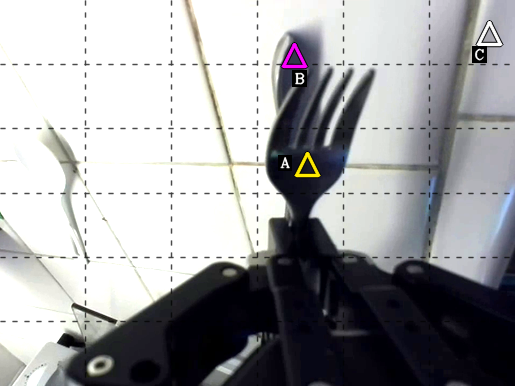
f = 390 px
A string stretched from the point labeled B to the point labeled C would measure 2.7 inches.
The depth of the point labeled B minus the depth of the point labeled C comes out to 0.8 inches.
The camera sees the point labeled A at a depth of 5.6 inches.
